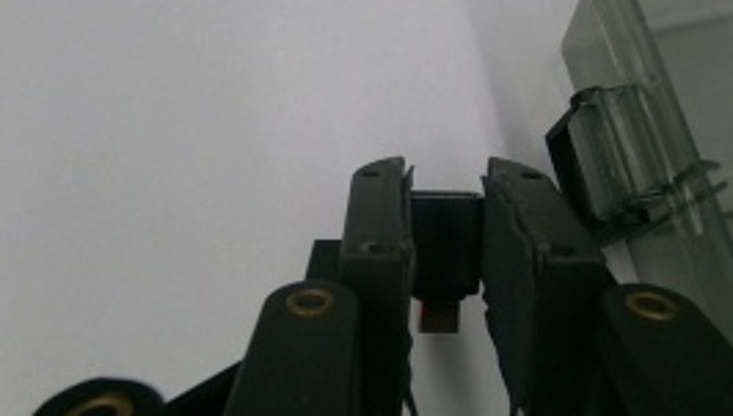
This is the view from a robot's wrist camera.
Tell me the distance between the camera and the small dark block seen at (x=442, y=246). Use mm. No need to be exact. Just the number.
91
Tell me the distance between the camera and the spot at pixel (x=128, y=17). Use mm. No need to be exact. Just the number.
154
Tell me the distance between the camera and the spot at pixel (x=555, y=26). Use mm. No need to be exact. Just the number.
144
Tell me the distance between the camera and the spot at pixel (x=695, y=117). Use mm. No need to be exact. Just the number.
135
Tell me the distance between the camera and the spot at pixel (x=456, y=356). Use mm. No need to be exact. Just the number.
127
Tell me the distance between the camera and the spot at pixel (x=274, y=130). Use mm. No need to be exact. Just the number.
143
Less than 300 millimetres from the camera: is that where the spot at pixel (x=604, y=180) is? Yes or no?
Yes
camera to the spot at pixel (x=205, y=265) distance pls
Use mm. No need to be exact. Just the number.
136
